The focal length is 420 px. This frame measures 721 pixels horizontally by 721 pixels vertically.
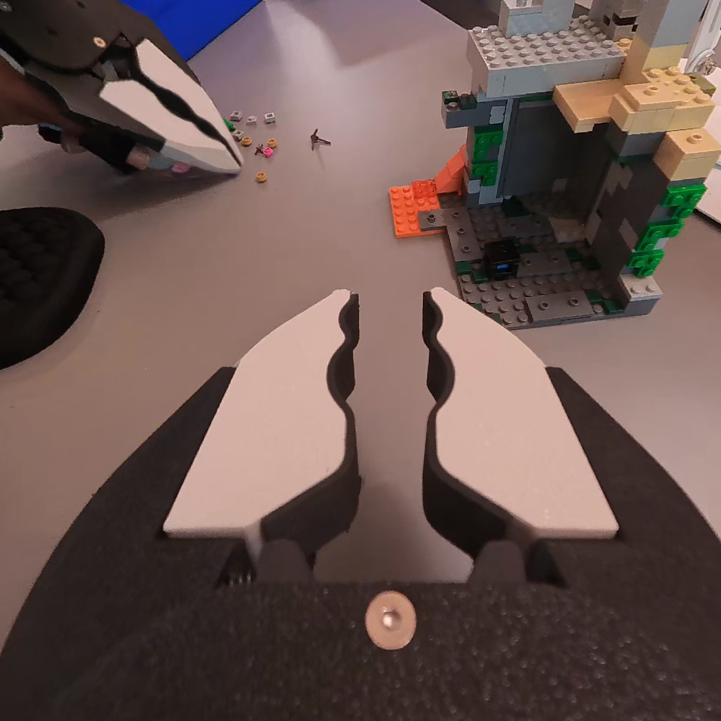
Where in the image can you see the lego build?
(581,143)

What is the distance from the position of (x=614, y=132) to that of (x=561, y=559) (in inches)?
7.43

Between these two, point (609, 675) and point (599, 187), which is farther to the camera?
point (599, 187)

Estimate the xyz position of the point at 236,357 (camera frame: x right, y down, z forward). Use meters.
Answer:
(-0.065, -0.004, 0.236)

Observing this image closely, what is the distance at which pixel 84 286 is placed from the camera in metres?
0.27

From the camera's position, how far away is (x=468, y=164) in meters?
0.24

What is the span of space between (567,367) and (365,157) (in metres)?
0.22

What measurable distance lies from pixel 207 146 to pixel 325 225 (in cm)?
10.3

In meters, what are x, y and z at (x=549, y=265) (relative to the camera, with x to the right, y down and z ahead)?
(0.110, -0.057, 0.232)

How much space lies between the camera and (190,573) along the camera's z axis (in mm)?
63

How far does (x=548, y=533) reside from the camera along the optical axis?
6.3 centimetres

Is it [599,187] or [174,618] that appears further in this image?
[599,187]

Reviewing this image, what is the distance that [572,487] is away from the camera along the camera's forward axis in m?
0.07

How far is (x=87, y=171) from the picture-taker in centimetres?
34.8

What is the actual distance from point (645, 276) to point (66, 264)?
1.086 ft

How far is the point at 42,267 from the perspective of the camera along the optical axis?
0.26 m

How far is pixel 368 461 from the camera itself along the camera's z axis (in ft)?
0.65
